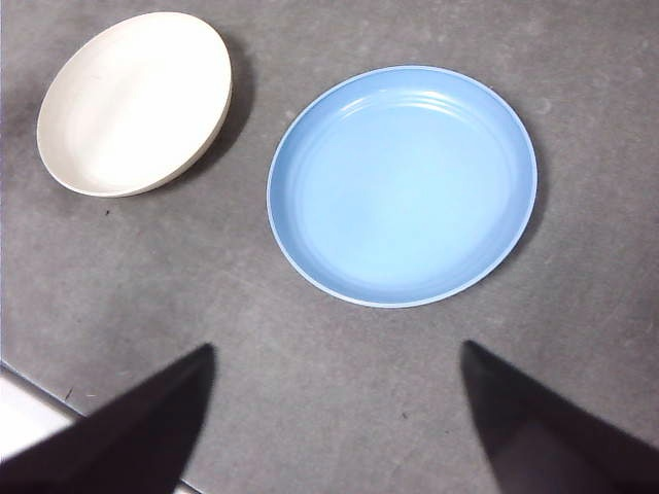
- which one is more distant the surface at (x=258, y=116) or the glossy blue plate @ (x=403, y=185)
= surface at (x=258, y=116)
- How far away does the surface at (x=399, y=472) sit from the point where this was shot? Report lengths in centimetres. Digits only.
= 30.3
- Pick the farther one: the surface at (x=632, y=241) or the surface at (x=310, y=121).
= surface at (x=310, y=121)
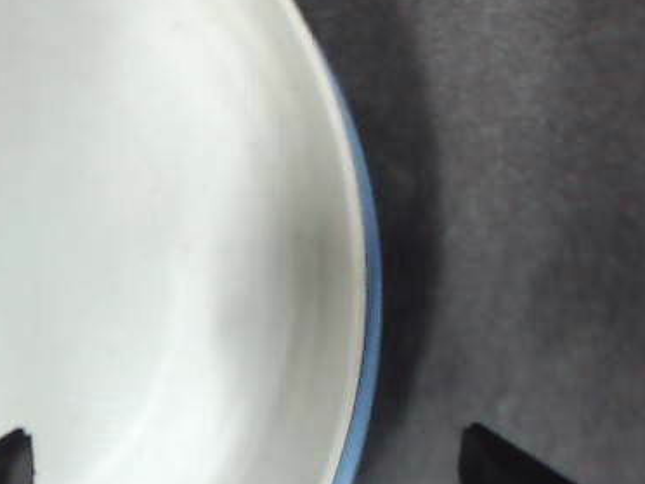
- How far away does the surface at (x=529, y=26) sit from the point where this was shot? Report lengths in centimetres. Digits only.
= 17.4
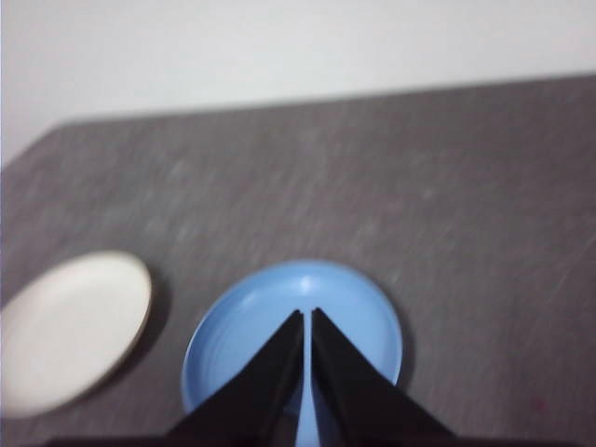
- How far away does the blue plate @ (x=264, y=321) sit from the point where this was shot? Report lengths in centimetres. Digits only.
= 43.1
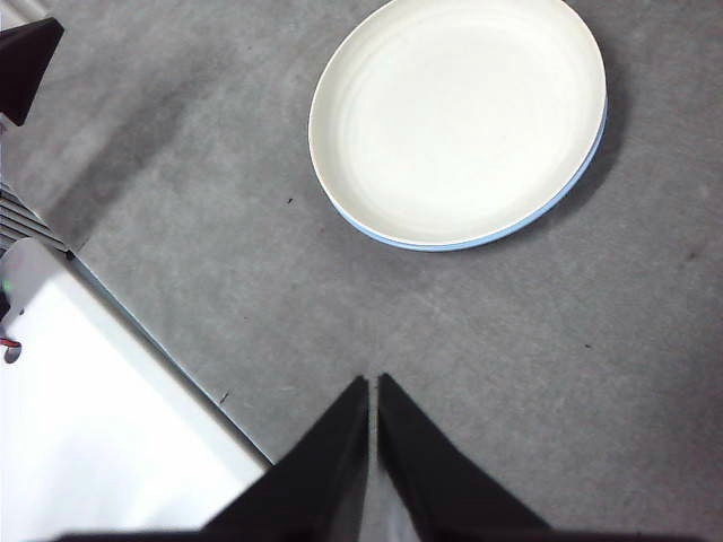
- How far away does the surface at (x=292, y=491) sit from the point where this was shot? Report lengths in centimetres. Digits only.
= 7.4
